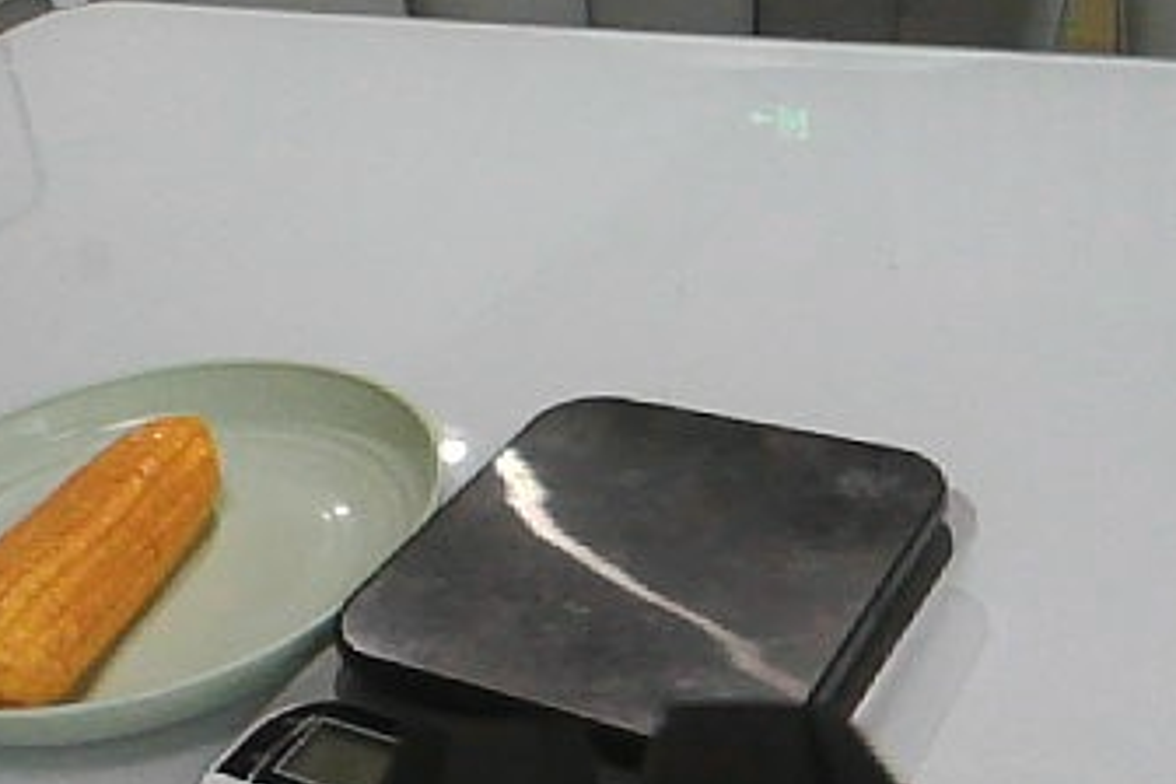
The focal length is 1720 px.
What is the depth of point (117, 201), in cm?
87.5
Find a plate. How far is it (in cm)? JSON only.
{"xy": [330, 460], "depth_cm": 60.0}
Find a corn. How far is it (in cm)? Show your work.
Pixel: (43, 603)
Endpoints: (25, 515), (131, 621)
Apparent span = sqrt((131 - 25)^2 + (621 - 515)^2) = 150 px
True span ≈ 4.5 cm
Depth = focal length * true span / apparent span = 1720 * 4.5 / 150 = 51.6 cm
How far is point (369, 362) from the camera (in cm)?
68.5
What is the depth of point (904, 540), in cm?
46.8
